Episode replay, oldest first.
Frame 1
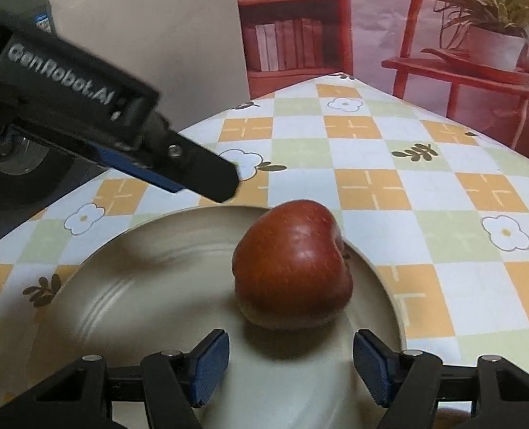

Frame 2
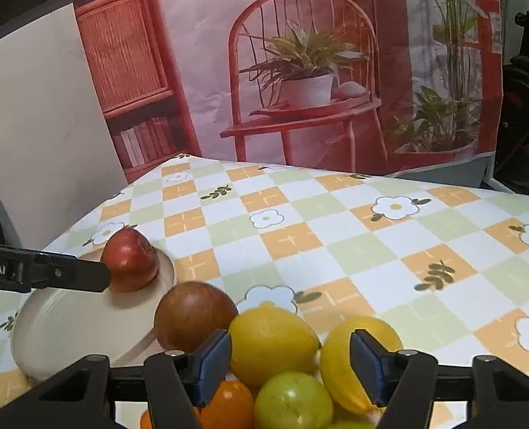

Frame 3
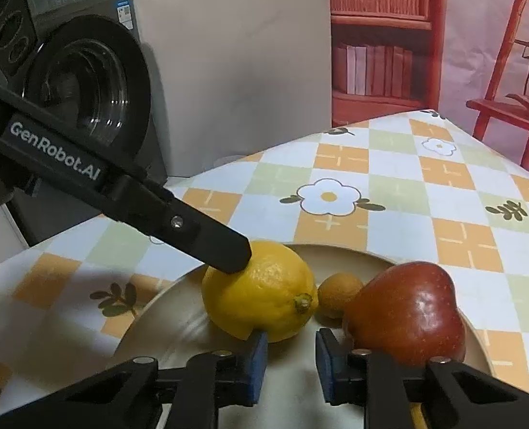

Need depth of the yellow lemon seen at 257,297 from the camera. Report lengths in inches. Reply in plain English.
Estimated at 5.6 in.

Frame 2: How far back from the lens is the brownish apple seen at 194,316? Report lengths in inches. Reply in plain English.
About 9.5 in from the camera.

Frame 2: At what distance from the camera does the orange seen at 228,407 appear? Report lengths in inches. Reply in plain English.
The orange seen at 228,407 sits about 7.5 in away.

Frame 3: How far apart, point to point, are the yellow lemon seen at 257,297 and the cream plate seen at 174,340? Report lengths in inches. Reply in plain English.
Best guess: 3.0 in.

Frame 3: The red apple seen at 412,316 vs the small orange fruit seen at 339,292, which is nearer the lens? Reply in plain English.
Going with the red apple.

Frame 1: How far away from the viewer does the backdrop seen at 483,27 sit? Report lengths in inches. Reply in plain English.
Roughly 21.9 in.

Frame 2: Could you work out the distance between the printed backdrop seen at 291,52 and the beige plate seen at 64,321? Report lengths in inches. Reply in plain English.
Around 31.2 in.

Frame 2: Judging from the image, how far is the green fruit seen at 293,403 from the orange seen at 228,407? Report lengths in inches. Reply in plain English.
1.6 in or so.

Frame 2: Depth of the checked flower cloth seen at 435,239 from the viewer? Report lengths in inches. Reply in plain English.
Estimated at 13.3 in.

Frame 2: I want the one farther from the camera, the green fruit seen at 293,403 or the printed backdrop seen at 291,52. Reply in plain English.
I think the printed backdrop.

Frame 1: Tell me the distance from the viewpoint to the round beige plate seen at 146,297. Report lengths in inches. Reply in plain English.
The camera is 8.1 in from the round beige plate seen at 146,297.

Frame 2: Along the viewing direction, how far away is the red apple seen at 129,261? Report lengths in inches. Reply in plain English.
About 12.6 in.

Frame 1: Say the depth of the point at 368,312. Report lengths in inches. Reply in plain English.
I'd estimate 6.7 in.

